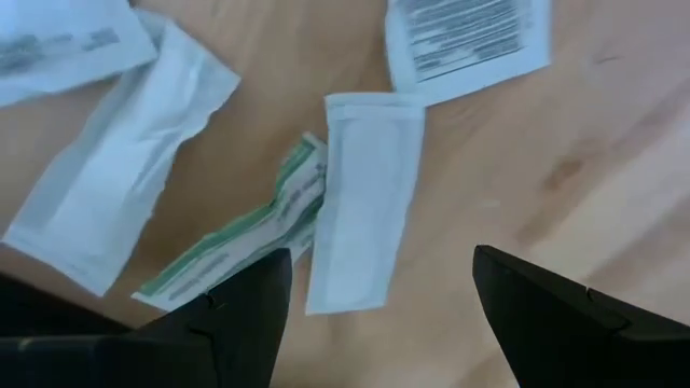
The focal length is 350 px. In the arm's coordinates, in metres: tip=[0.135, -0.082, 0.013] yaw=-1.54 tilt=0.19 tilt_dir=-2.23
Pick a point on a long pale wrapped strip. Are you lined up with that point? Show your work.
Long pale wrapped strip: pixel (361, 217)
Where the gripper would land: (369, 229)
Gap right in the picture ≈ -0.003 m
Gap up in the picture ≈ 0.005 m
Picture right, in the arm's axes = (cos(yaw), sin(yaw)) = (cos(-1.54), sin(-1.54)) = (0.031, -1.000)
Picture up, in the arm's axes = (-sin(yaw), cos(yaw)) = (1.000, 0.031)
Move = gap right * picture right + gap up * picture up = -0.003 * (0.031, -1.000) + 0.005 * (1.000, 0.031) = (0.005, 0.003) m
Target = tip + move = (0.135, -0.082) + (0.005, 0.003) = (0.140, -0.079) m
Distance to move = sqrt(0.005^2 + 0.003^2) = 0.006 m
Lined up (within 0.02 m)? 0.006 < 0.02, so yes
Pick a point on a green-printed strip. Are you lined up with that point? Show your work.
Green-printed strip: pixel (238, 243)
Where the gripper would land: (369, 229)
Gap right in the picture ≈ -0.046 m
Gap up in the picture ≈ -0.003 m
Picture right, in the arm's axes = (cos(yaw), sin(yaw)) = (cos(-1.54), sin(-1.54)) = (0.031, -1.000)
Picture up, in the arm's axes = (-sin(yaw), cos(yaw)) = (1.000, 0.031)
Move = gap right * picture right + gap up * picture up = -0.046 * (0.031, -1.000) + (-0.003) * (1.000, 0.031) = (-0.004, 0.046) m
Target = tip + move = (0.135, -0.082) + (-0.004, 0.046) = (0.131, -0.036) m
Distance to move = sqrt((-0.004)^2 + 0.046^2) = 0.046 m
Lined up (within 0.02 m)? 0.046 >= 0.02, so no
